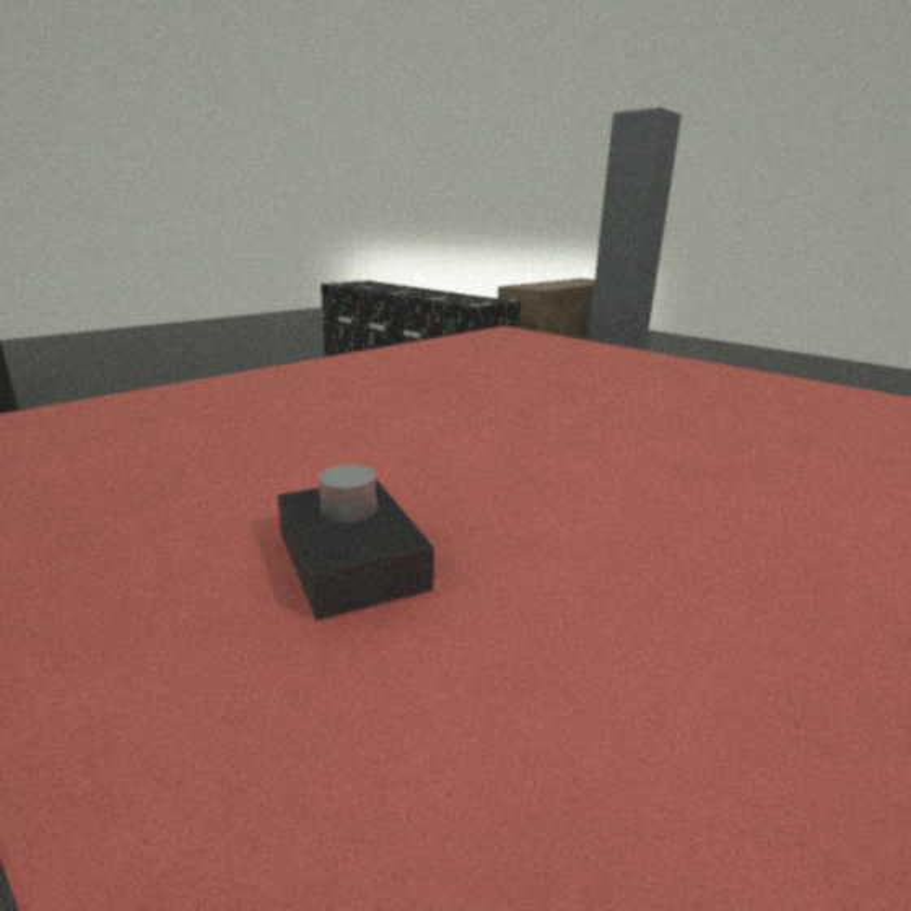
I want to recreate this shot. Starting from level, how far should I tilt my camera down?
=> 22°
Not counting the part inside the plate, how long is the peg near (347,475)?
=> 2.2 cm
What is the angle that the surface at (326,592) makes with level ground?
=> 90°
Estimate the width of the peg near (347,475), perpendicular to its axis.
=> 3.2 cm
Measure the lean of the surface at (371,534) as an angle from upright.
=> 90°
